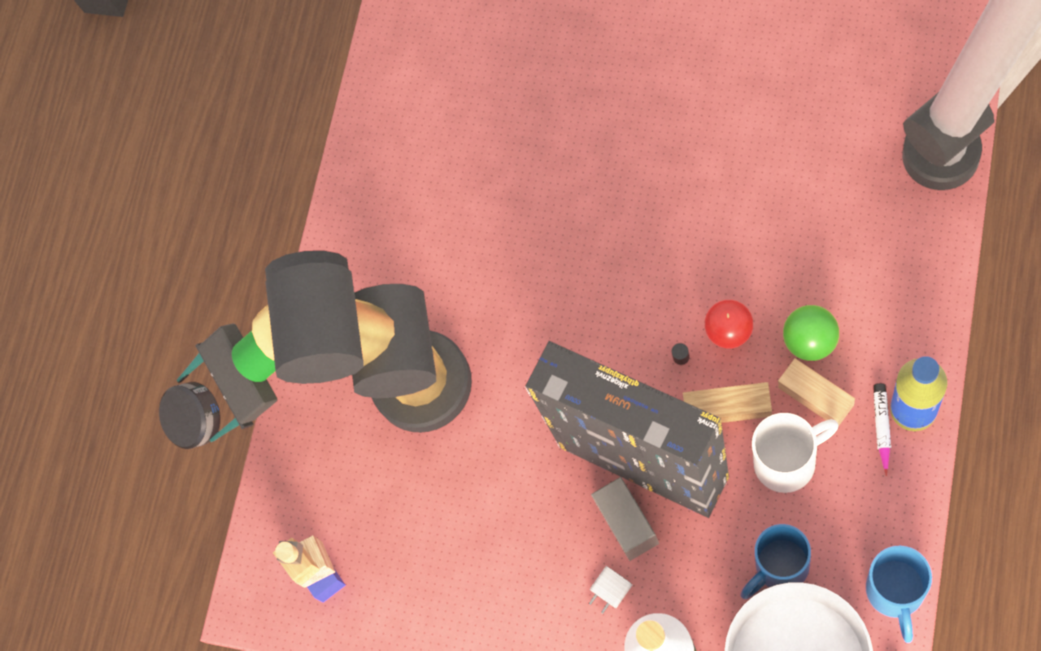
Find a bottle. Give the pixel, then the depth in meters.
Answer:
(918, 394), 1.835 meters

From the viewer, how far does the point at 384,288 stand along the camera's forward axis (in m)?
1.88

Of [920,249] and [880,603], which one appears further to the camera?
[920,249]

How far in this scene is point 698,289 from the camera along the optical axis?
6.785 ft

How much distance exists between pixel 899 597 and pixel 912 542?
0.234ft

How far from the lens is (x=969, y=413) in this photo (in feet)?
9.50

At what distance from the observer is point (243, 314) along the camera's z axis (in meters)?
3.19

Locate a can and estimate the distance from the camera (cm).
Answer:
(189,415), 202.1 cm

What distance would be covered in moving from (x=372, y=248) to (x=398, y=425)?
0.27 m

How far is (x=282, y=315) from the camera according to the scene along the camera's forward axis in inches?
69.79

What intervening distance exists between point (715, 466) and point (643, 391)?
0.533 feet

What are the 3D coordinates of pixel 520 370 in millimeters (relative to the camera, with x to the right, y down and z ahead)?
(1, 60, 2072)

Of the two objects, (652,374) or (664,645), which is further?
(652,374)

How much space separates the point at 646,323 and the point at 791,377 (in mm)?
210

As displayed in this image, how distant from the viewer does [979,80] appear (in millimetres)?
1754

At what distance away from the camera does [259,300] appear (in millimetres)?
3197

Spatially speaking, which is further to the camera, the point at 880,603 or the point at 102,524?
the point at 102,524

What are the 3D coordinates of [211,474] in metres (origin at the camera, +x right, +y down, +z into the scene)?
(-0.614, 0.295, 3.095)

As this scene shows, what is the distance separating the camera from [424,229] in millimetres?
2158
